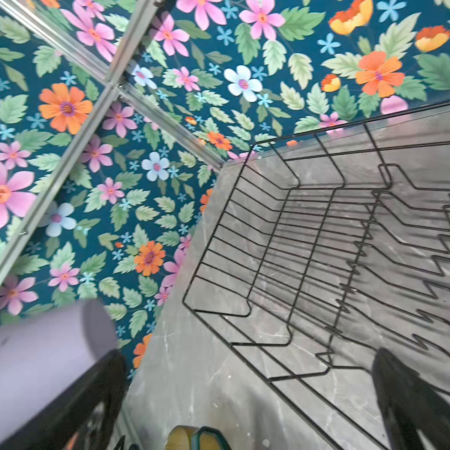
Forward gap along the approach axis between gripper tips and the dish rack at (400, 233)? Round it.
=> 24 cm
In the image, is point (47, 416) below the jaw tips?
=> yes
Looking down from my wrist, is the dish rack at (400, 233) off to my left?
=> no
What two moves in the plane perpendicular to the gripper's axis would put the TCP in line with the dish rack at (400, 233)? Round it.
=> right: 22 cm / down: 9 cm
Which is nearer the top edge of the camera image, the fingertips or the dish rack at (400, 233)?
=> the dish rack at (400, 233)
